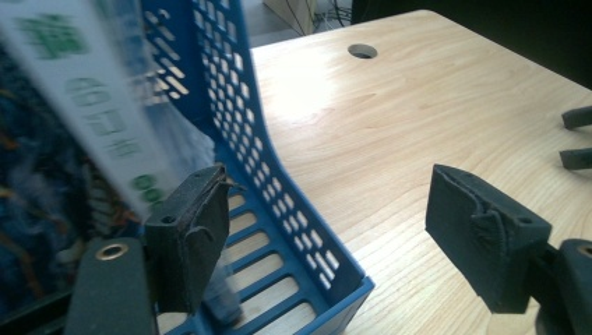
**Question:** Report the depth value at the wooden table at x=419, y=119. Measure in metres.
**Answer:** 0.393

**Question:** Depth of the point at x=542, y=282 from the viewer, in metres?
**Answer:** 0.063

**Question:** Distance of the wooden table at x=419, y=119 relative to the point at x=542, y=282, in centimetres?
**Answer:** 35.8

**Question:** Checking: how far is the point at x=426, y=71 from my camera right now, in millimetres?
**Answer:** 473

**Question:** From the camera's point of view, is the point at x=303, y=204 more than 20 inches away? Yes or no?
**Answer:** no

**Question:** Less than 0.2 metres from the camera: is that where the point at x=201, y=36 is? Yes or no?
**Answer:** no

